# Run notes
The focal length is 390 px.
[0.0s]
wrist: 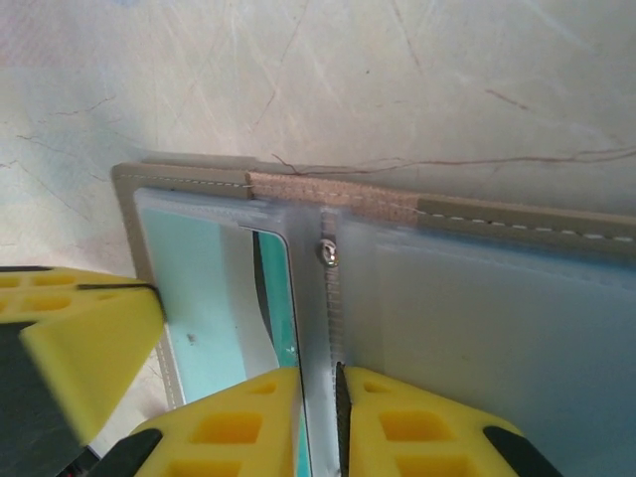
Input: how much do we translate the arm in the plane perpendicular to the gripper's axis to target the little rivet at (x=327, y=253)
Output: right by 0.00 meters, then up by 0.03 meters
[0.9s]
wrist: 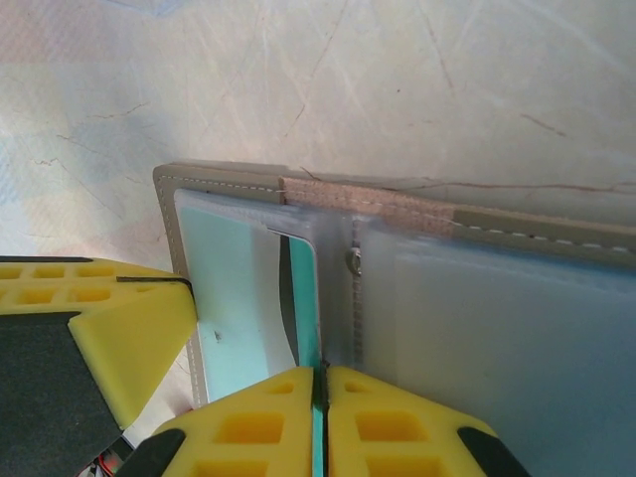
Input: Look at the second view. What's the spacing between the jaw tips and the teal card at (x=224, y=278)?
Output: about 0.04 meters
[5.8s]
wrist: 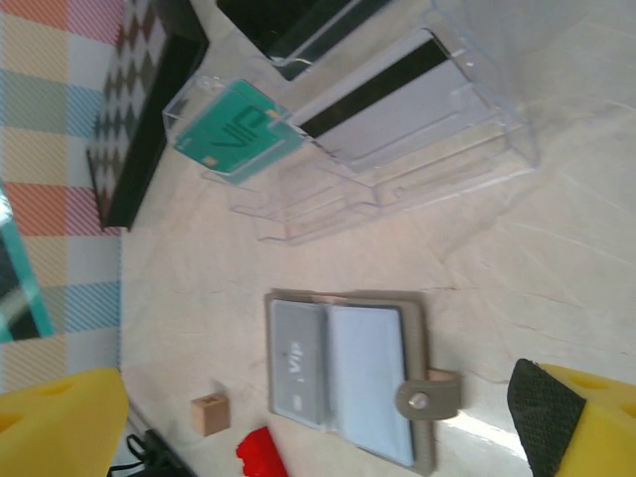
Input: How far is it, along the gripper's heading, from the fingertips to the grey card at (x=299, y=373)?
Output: about 0.16 meters
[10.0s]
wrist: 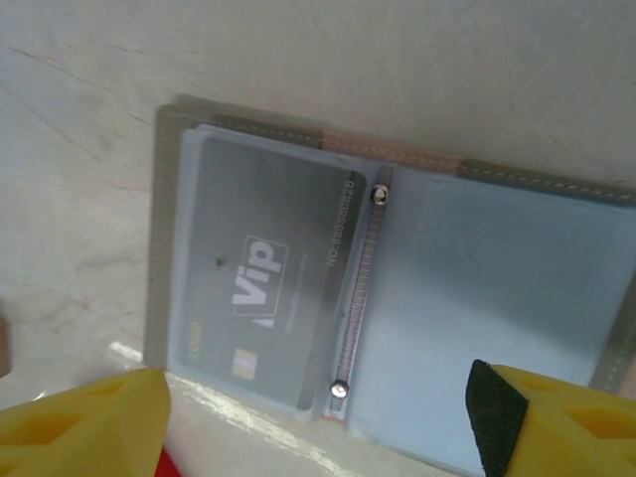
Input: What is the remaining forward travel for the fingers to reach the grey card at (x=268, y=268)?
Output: about 0.04 meters
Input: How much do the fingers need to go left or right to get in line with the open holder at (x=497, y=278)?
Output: right by 0.05 meters
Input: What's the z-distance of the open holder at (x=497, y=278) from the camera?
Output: about 0.12 meters
